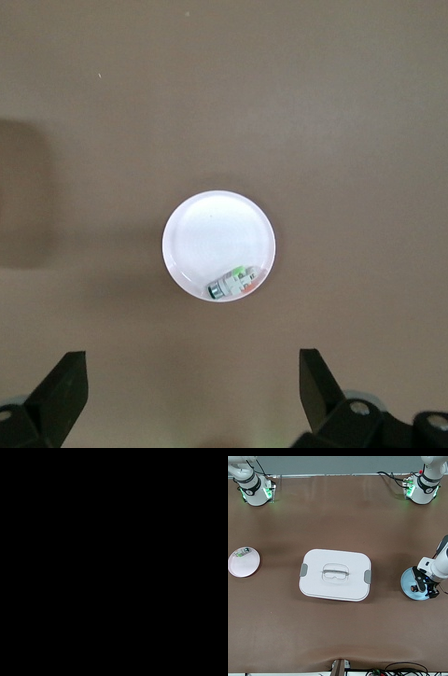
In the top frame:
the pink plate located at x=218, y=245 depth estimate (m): 0.603
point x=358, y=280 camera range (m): 0.599
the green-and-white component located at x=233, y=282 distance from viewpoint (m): 0.577
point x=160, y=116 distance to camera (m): 0.577
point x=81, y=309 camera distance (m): 0.635
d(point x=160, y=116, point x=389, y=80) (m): 0.356
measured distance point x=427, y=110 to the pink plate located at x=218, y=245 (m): 0.385
